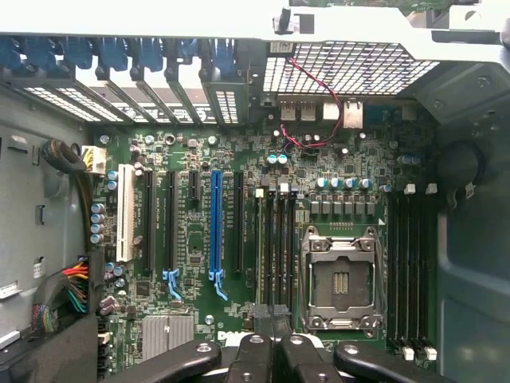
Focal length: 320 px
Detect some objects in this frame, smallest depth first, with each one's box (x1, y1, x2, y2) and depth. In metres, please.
multicolored cable bundle: [32, 304, 58, 333], 0.218 m
multicolored cable bundle: [62, 262, 88, 314], 0.256 m
white expansion slot: [116, 164, 135, 262], 0.278 m
blue expansion slot: [209, 170, 228, 301], 0.283 m
green motherboard: [95, 105, 435, 374], 0.291 m

